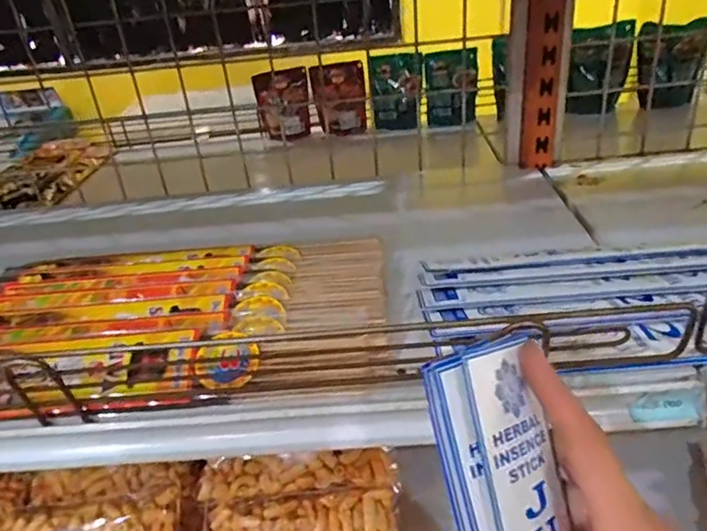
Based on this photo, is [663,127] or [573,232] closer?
[573,232]

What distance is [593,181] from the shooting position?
558mm

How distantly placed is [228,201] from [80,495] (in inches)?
12.71

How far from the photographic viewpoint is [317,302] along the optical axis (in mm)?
387

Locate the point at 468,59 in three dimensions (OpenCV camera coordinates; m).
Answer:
(0.188, -0.335, 0.916)

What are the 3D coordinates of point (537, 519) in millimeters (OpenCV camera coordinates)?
(75, 104, 229)

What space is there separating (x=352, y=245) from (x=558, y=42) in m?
0.30

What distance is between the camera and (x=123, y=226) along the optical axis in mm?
569

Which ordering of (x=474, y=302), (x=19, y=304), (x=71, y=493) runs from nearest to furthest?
(x=474, y=302), (x=19, y=304), (x=71, y=493)

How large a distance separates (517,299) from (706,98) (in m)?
0.72

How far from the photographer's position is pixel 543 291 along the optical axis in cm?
37.3

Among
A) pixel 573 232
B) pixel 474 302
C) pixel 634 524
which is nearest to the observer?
pixel 634 524

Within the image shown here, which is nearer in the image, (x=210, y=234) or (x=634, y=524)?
(x=634, y=524)

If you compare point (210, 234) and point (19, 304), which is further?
point (210, 234)

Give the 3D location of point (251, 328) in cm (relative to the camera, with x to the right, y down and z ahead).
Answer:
(-6.6, 4.1, 36.2)

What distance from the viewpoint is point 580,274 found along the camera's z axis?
386mm

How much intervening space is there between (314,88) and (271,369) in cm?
71.0

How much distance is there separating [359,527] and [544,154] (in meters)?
0.41

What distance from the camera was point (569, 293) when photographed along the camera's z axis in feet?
1.21

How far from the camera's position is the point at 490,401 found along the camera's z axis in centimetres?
22.8

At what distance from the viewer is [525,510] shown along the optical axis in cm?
22.6

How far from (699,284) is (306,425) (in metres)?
0.27

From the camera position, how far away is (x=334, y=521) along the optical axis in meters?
0.46
